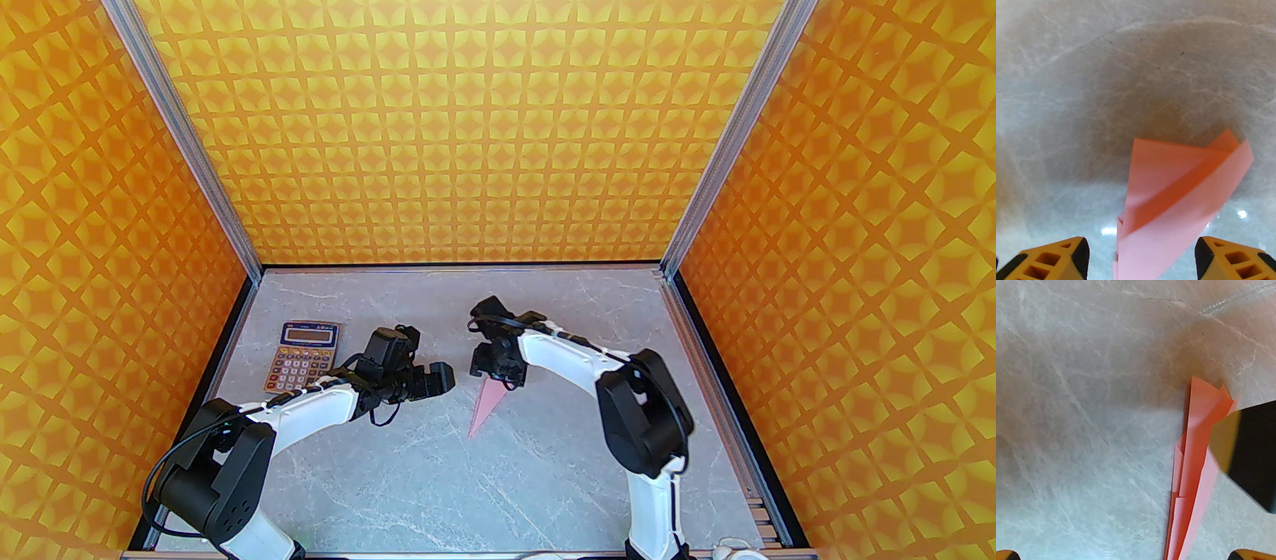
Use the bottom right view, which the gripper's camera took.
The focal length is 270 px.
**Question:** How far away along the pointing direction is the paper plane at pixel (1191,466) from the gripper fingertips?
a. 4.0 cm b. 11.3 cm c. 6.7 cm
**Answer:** b. 11.3 cm

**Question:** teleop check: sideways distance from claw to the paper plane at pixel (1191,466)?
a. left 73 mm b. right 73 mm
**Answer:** b. right 73 mm

